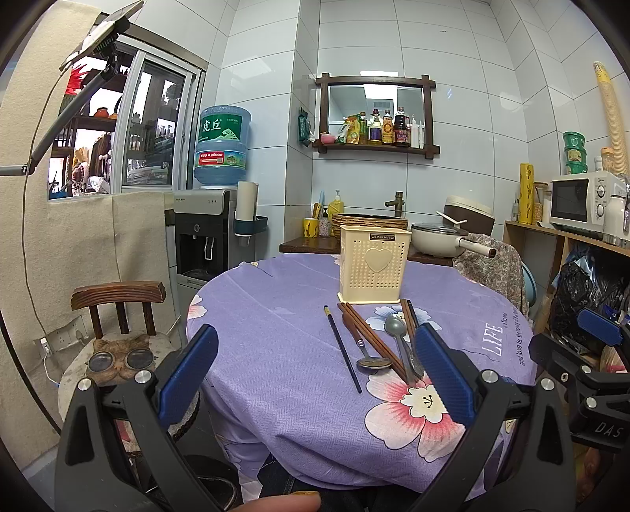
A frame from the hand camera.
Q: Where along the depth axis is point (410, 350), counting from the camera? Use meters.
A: around 0.315 m
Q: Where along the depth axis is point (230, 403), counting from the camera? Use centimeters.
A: around 23.2 cm
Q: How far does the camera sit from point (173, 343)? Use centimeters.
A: around 106.2 cm
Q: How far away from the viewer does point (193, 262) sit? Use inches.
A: around 42.0 in
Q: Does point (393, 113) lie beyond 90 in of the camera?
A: no
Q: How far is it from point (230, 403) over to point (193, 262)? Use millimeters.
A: around 976 mm
